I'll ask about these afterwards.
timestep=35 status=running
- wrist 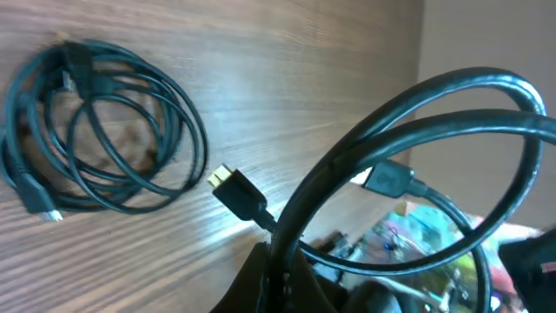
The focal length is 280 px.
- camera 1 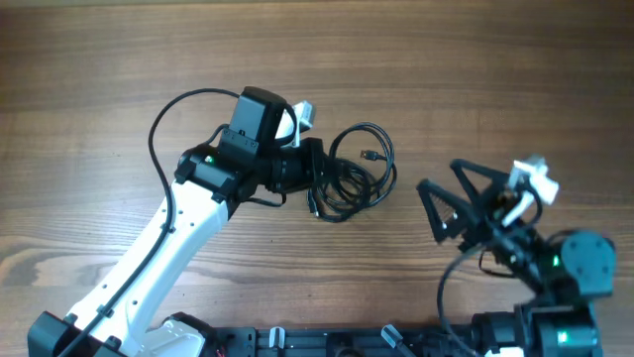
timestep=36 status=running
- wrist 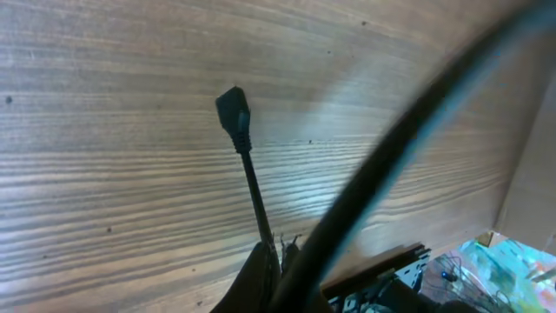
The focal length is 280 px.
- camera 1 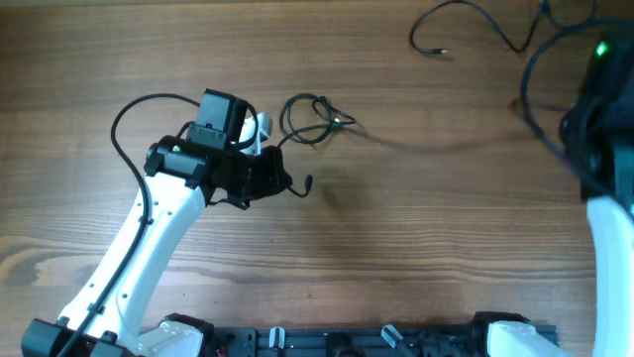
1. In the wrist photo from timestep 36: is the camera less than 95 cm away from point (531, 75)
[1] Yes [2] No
[1] Yes
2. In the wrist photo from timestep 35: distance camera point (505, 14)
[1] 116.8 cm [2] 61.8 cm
[2] 61.8 cm
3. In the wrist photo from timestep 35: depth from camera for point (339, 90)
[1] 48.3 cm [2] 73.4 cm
[1] 48.3 cm
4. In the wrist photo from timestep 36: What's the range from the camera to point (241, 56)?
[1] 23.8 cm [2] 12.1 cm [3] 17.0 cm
[1] 23.8 cm
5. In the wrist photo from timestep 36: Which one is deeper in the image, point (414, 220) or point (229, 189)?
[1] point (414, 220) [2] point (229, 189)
[1] point (414, 220)
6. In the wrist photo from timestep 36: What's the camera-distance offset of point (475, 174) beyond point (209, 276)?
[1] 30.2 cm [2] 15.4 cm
[1] 30.2 cm
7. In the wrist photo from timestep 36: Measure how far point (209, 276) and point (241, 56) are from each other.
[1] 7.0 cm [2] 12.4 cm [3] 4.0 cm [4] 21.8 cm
[4] 21.8 cm
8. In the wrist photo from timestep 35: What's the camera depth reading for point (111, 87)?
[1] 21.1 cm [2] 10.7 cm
[1] 21.1 cm
